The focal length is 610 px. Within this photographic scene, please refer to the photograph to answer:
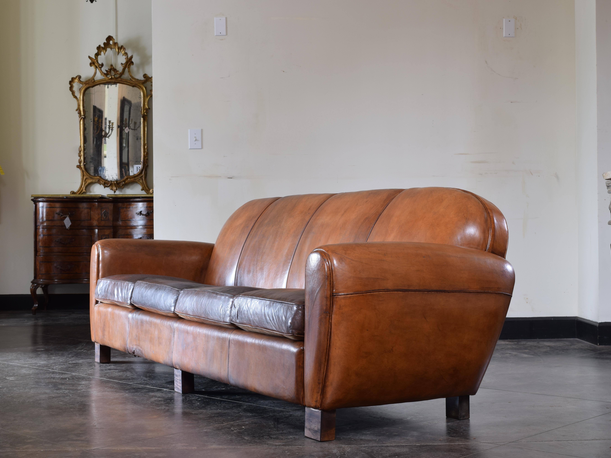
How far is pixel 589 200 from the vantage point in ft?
12.3

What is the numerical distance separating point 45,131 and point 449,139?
393 centimetres

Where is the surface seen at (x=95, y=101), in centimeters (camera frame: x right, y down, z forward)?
(-201, -122, 582)

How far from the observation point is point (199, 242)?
3247 mm

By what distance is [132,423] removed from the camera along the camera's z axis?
1.97 meters

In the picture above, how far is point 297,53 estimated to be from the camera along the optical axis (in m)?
3.88

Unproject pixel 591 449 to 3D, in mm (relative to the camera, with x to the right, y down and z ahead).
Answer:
(798, 617, 1716)

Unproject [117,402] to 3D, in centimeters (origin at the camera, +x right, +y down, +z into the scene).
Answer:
(-70, 65, 225)

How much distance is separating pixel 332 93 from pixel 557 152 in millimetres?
1487

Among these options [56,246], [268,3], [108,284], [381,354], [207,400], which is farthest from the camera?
[56,246]

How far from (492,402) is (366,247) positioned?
3.15ft

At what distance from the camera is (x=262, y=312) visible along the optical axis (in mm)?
1880

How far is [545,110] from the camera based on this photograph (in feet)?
12.9

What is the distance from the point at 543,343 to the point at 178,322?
2.37 metres

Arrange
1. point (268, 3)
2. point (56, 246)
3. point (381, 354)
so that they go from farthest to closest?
point (56, 246) → point (268, 3) → point (381, 354)

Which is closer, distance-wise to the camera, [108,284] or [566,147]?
[108,284]

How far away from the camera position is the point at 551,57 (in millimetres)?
3947

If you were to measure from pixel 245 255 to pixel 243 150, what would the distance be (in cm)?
109

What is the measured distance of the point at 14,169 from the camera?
18.8ft

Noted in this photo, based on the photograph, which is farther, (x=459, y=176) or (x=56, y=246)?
(x=56, y=246)

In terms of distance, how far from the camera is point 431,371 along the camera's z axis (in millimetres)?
1829

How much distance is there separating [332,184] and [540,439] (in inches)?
90.3
